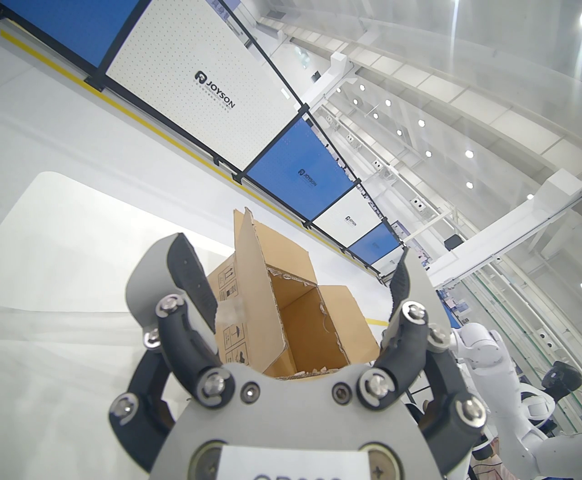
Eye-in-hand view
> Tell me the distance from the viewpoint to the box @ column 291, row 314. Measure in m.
Along the camera's viewing axis, the box @ column 291, row 314 is 0.67 meters out.
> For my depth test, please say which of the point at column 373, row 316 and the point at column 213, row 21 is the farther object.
Measured from the camera, the farther of the point at column 373, row 316 and the point at column 213, row 21 is the point at column 373, row 316.
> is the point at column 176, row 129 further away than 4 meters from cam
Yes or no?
No.
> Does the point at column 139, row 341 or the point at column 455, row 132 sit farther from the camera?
Comparing how far the point at column 139, row 341 and the point at column 455, row 132 are from the camera, the farther is the point at column 455, row 132.
